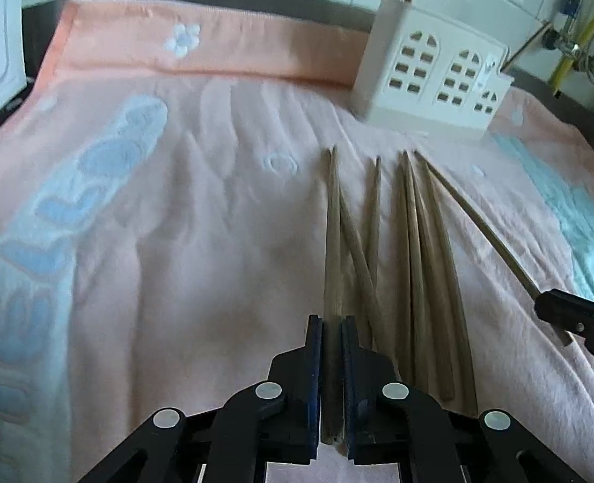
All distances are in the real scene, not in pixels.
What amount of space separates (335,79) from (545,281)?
0.343 metres

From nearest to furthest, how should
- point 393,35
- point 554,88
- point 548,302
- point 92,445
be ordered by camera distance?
1. point 92,445
2. point 548,302
3. point 393,35
4. point 554,88

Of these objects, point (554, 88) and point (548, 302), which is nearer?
point (548, 302)

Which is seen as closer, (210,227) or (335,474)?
(335,474)

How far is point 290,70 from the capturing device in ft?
1.233

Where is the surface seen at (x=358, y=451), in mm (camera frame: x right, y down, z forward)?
(12, 45, 59)

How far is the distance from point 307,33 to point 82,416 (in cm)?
42.6

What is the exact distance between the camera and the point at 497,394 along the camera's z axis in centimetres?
14.4

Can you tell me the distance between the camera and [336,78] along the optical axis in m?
0.394

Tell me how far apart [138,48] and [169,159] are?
0.221m

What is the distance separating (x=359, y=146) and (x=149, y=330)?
9.38 inches

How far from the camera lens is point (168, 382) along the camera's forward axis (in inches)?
4.99

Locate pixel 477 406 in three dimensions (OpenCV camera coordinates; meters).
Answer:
(0.089, 0.085, 0.134)

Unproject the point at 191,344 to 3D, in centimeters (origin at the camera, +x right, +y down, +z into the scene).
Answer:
(-4.9, 4.7, 14.1)

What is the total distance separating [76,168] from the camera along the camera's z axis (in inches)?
8.35

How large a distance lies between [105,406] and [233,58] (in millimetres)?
384

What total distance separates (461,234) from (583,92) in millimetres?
654

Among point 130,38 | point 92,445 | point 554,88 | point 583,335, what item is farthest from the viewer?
point 554,88

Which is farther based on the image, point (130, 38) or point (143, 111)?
point (130, 38)

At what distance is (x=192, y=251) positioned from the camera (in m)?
0.178

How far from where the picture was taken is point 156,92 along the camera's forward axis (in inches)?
12.36

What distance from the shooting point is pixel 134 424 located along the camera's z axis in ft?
0.362

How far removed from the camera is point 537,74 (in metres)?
0.454
